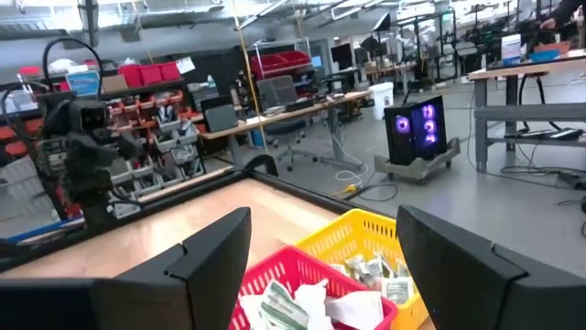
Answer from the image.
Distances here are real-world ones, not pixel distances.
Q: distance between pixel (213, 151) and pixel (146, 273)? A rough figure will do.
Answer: 177 inches
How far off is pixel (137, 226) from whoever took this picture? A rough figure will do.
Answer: 26 inches
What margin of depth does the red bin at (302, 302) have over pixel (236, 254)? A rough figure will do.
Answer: 7 inches
